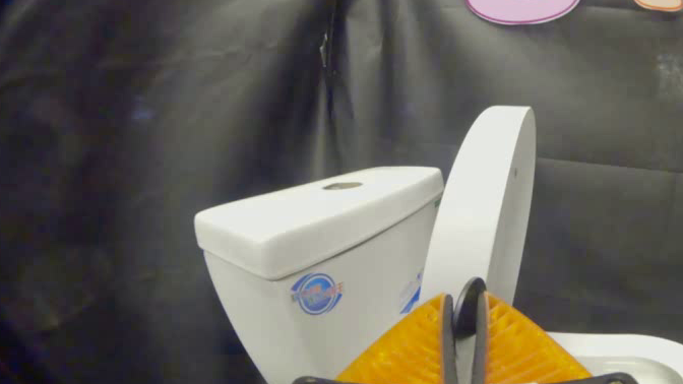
the tank at pixel (319, 241) ↔ pixel (364, 198) distance (inches)	3
distance between pixel (506, 50) and pixel (328, 216) (inches)	24
distance from camera to pixel (525, 339) (inches)	4
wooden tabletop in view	no
